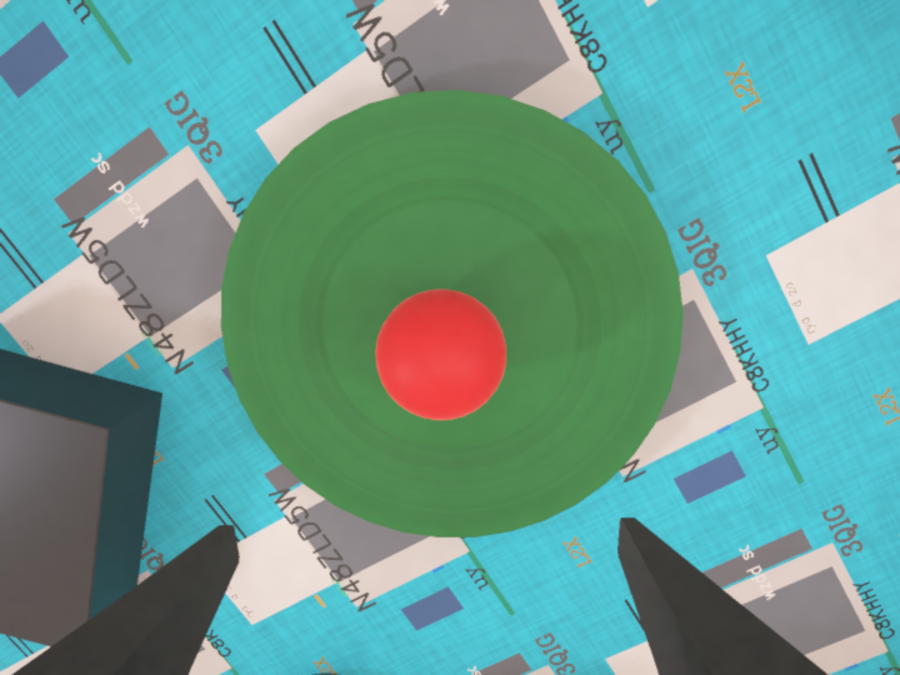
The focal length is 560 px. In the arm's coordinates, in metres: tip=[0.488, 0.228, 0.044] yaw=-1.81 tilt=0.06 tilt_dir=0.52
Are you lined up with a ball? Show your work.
Ball: at (440, 354)
Spot straight below the gripper: (452, 374)
Offset right in the picture ≈ -0.004 m
Offset up in the picture ≈ 0.009 m
Picture right, in the arm's axes = (cos(yaw), sin(yaw)) = (cos(-1.81), sin(-1.81)) = (-0.237, -0.972)
Picture up, in the arm's axes = (-sin(yaw), cos(yaw)) = (0.972, -0.237)
Move = offset right × picture right + offset up × picture up = -0.004 × (-0.237, -0.972) + 0.009 × (0.972, -0.237) = (0.010, 0.002) m
Goal = tip + move = (0.488, 0.228) + (0.010, 0.002) = (0.498, 0.230) m
Distance to move = √(0.010² + 0.002²) = 0.010 m
Lined up (within 0.02 m)? 0.010 < 0.02, so yes
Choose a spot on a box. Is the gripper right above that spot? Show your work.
Box: at (69, 494)
Spot straight below the gripper: (452, 374)
Offset right in the picture ≈ -0.213 m
Offset up in the picture ≈ -0.073 m
Picture right, in the arm's axes = (cos(yaw), sin(yaw)) = (cos(-1.81), sin(-1.81)) = (-0.237, -0.972)
Picture up, in the arm's axes = (-sin(yaw), cos(yaw)) = (0.972, -0.237)
Move = offset right × picture right + offset up × picture up = -0.213 × (-0.237, -0.972) + (-0.073) × (0.972, -0.237) = (-0.020, 0.224) m
Goal = tip + move = (0.488, 0.228) + (-0.020, 0.224) = (0.468, 0.452) m
Distance to move = √((-0.020)² + 0.224²) = 0.225 m
Lined up (within 0.02 m)? 0.225 ≥ 0.02, so no
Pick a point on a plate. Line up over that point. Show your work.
Plate: at (480, 235)
Spot straight below the gripper: (452, 374)
Offset right in the picture ≈ 0.014 m
Offset up in the picture ≈ 0.056 m
Picture right, in the arm's axes = (cos(yaw), sin(yaw)) = (cos(-1.81), sin(-1.81)) = (-0.237, -0.972)
Picture up, in the arm's axes = (-sin(yaw), cos(yaw)) = (0.972, -0.237)
Move = offset right × picture right + offset up × picture up = 0.014 × (-0.237, -0.972) + 0.056 × (0.972, -0.237) = (0.051, -0.027) m
Goal = tip + move = (0.488, 0.228) + (0.051, -0.027) = (0.539, 0.201) m
Distance to move = √(0.051² + (-0.027)²) = 0.058 m
Lined up already (within 0.02 m)? 0.058 ≥ 0.02, so no
